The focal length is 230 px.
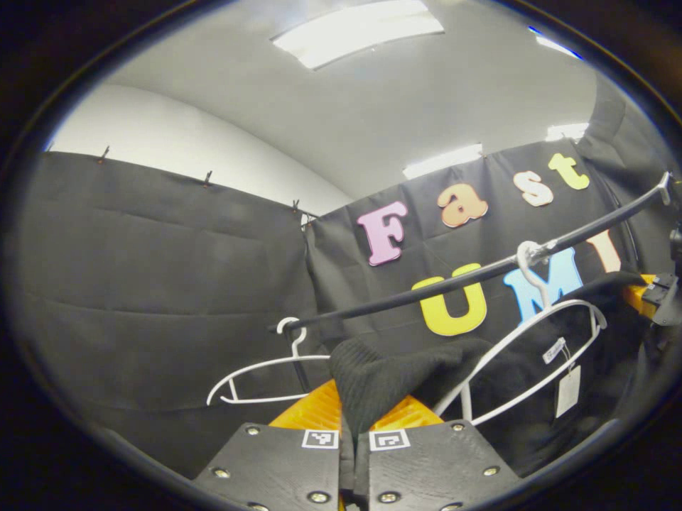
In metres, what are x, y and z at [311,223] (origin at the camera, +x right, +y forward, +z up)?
(-0.194, 1.466, 0.235)

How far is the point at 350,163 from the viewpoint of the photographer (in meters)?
2.666

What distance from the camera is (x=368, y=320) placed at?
1.065m

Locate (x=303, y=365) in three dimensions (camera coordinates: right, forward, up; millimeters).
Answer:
(-82, 424, -264)

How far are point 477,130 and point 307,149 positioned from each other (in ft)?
6.753

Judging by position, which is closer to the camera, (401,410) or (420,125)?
(401,410)

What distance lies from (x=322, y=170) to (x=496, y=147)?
2.366 m

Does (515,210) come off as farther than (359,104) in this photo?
No

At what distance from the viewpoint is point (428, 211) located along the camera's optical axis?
43.08 inches

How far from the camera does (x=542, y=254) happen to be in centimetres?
19.6

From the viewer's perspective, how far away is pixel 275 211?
4.400 ft

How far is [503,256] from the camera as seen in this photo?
819mm

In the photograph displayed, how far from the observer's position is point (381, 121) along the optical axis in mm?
2023

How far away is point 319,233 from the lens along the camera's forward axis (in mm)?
1405

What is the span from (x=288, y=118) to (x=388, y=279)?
2081 millimetres

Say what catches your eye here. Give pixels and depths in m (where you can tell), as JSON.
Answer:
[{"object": "white hanger", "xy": [524, 355]}, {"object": "black rail", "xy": [469, 277], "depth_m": 0.254}, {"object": "black knit garment", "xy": [390, 384], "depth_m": 0.092}]

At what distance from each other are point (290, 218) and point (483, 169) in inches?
47.98

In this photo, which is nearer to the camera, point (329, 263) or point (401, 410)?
point (401, 410)
